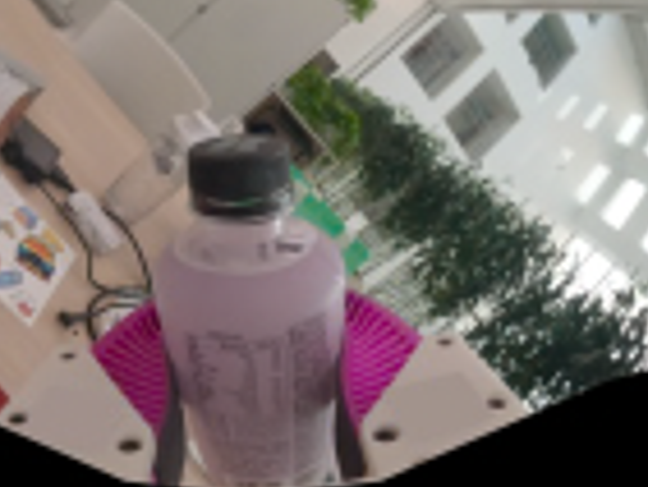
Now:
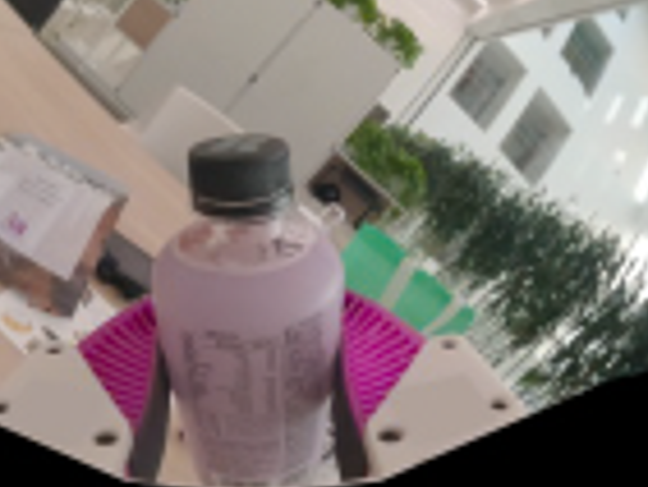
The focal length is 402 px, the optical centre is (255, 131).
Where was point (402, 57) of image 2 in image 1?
[354, 10]
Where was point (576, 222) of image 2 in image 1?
[508, 203]
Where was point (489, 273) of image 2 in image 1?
[415, 236]
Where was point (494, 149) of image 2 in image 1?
[437, 118]
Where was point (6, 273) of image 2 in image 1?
out of view
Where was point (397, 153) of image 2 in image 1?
[335, 102]
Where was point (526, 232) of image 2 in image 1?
[457, 202]
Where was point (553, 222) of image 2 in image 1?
[485, 198]
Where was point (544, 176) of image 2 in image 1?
[485, 155]
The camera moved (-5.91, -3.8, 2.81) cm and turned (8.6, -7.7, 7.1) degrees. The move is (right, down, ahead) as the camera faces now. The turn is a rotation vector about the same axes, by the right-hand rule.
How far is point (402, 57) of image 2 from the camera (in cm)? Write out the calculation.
Match in image 1: (354, 10)
Lens distortion: too large to triangulate
Depth by eye ≈ 286.3 cm
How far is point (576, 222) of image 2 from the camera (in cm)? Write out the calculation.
Match in image 1: (508, 203)
Lens distortion: too large to triangulate
Depth by eye ≈ 226.7 cm
